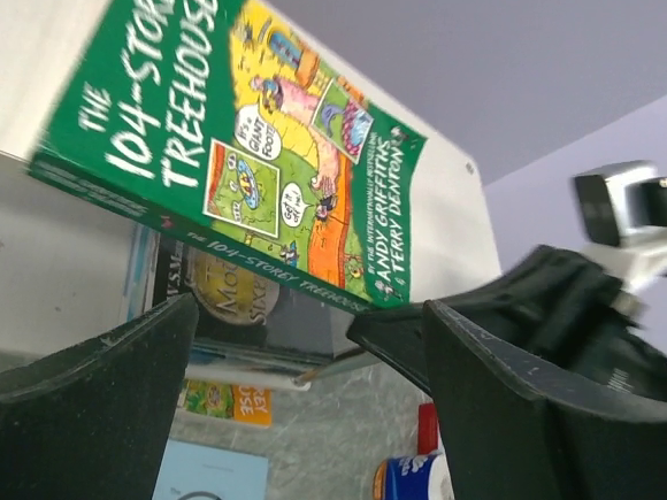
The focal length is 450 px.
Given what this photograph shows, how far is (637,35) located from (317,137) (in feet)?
2.022

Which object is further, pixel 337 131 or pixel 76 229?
pixel 76 229

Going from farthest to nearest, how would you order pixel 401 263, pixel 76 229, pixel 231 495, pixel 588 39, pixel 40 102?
pixel 588 39
pixel 231 495
pixel 76 229
pixel 401 263
pixel 40 102

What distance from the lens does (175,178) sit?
175mm

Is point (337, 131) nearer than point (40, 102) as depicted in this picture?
No

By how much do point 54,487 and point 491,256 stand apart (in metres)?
0.408

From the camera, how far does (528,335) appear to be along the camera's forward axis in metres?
0.223

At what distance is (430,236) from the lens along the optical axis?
36.3cm

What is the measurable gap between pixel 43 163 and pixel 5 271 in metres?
0.317

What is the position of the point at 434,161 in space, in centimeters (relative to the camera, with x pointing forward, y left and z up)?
(41.7, -9.3, 8.2)

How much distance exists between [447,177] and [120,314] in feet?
1.149

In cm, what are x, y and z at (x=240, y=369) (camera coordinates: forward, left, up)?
(51.0, 10.6, -13.6)

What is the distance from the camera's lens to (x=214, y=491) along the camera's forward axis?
0.499m

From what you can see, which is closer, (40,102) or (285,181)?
(40,102)

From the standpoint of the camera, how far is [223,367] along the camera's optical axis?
49.0 cm

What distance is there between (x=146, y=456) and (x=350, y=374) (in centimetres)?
64.4

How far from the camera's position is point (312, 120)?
0.249m

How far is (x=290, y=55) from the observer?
0.814 ft

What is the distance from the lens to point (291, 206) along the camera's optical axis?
0.723 ft

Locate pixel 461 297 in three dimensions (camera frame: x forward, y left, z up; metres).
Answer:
(0.243, -0.069, -0.025)

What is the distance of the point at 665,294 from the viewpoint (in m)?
0.674

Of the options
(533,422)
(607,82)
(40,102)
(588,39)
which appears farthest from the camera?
(607,82)

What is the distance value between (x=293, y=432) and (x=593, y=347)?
1.610 ft
